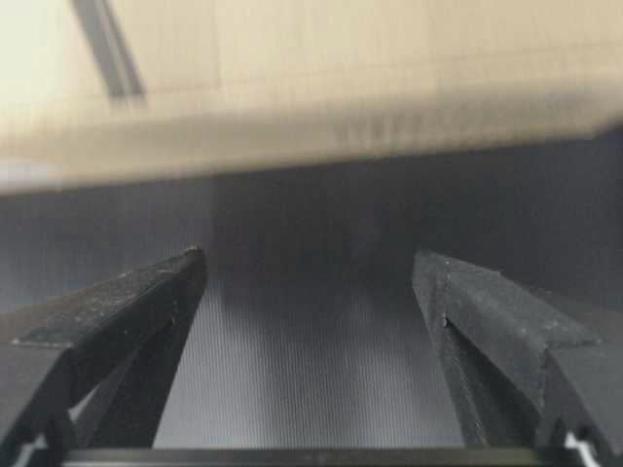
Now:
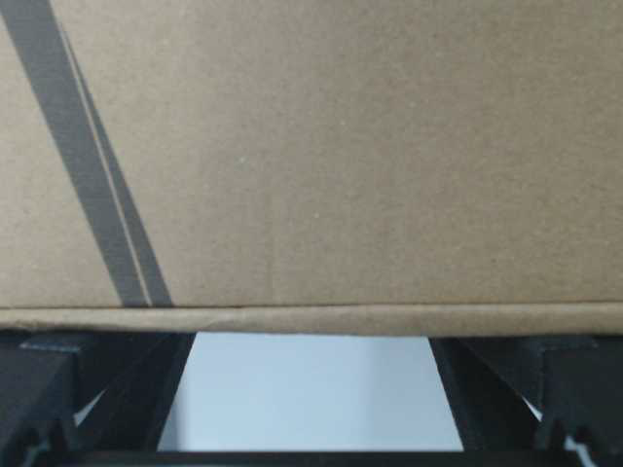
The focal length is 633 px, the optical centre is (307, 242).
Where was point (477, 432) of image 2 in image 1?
on the gripper
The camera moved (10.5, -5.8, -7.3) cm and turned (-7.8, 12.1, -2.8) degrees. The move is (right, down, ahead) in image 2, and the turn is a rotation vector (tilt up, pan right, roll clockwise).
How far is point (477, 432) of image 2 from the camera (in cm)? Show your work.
Match in image 1: it moves with the camera, so can't triangulate
Depth by eye ~ 12.1 cm
